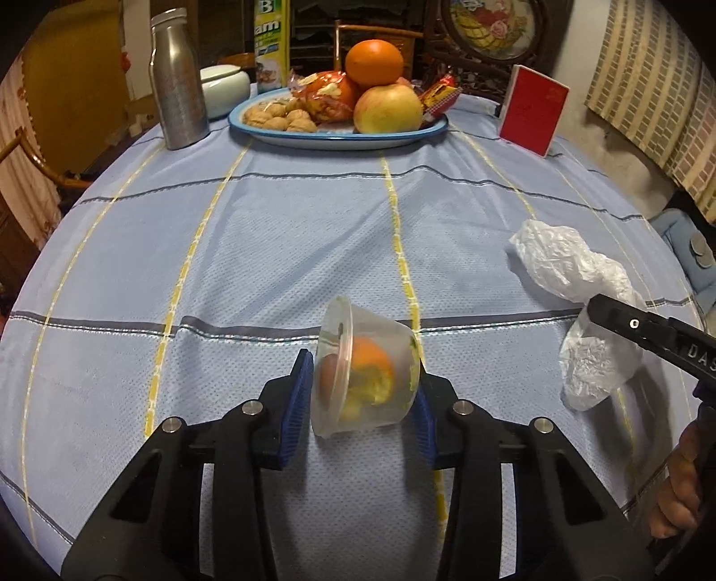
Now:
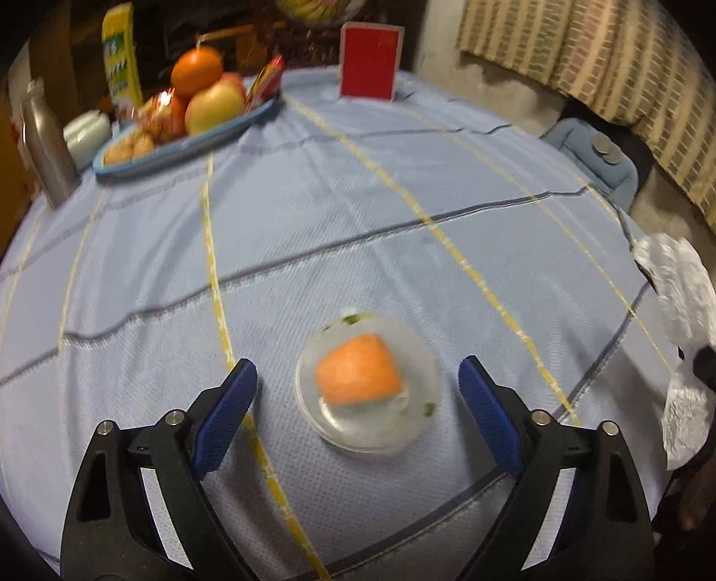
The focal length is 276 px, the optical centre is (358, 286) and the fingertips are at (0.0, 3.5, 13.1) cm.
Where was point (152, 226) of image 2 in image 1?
[319, 216]
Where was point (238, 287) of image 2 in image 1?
[441, 332]
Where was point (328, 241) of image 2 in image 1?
[522, 310]
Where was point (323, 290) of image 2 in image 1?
[517, 363]
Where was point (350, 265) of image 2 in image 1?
[538, 342]
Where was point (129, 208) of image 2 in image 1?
[282, 183]
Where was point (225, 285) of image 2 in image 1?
[427, 326]
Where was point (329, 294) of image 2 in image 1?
[521, 369]
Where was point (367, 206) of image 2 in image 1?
[549, 280]
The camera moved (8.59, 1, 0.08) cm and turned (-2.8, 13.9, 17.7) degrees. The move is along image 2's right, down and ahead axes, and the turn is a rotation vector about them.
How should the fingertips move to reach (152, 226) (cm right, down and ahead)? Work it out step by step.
Same point in image 1: (319, 216)
Lens distortion: too large to triangulate
Depth ≈ 18.1 cm
Right of the camera ≈ -17.4 cm
Down from the camera ≈ -5.0 cm
From the fingertips = (right, down, depth) - fingertips = (-17.4, -5.0, 18.1) - (0.0, 3.5, 13.1) = (-17.4, -8.5, 5.0) cm
Between the fingers? no
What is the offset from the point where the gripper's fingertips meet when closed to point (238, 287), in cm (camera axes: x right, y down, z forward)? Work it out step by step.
Same point in image 1: (441, 332)
Lens distortion: too large to triangulate
Depth ≈ 15.3 cm
Right of the camera ≈ -7.2 cm
Down from the camera ≈ 0.1 cm
From the fingertips = (right, down, depth) - fingertips = (-7.2, 0.1, 15.3) - (0.0, 3.5, 13.1) = (-7.2, -3.4, 2.2) cm
Between the fingers? no
